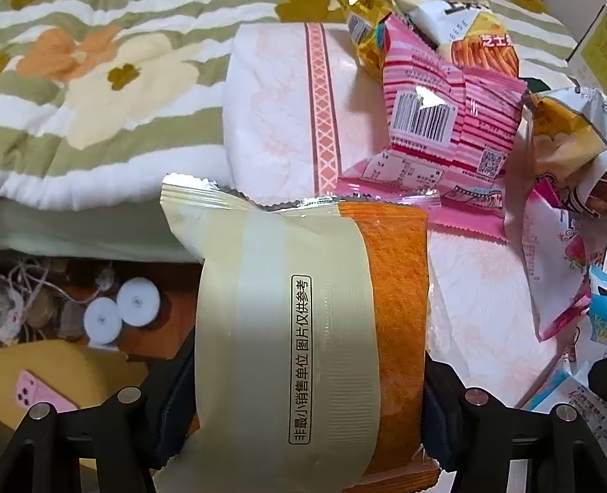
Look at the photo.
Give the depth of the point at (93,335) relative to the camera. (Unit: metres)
Approximately 0.762 m
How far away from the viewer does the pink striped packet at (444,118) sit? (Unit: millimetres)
Approximately 156 mm
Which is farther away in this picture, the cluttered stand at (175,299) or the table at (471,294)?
The cluttered stand
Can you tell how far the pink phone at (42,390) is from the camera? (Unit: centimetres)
Approximately 39.4 cm
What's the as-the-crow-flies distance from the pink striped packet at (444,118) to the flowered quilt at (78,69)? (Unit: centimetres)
Approximately 64.7 cm
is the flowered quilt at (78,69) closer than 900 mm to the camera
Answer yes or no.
Yes
